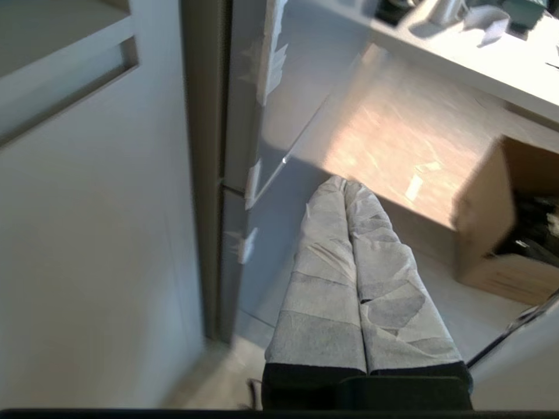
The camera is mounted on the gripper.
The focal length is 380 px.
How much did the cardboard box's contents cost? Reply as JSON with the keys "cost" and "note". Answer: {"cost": null, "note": "The photo can't show what the contents cost."}
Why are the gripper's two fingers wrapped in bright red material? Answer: The material wrapped around the gripper's fingers is pale grey or off-white, not bright red.
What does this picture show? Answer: A gripper with two wrapped fingers held together points into a room with pale cabinet-like panels on the left, a sunlit patch of floor, an open box on the right and a white surface with items on it at the top.
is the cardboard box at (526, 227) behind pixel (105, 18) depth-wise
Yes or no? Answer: yes
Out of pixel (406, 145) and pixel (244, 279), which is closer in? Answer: Pretty sure it's pixel (244, 279).
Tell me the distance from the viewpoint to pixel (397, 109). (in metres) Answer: It's about 2.24 m away.
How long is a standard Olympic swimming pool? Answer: 50 metres
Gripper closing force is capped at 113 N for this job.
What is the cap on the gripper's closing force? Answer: The closing force is capped at 113 N.
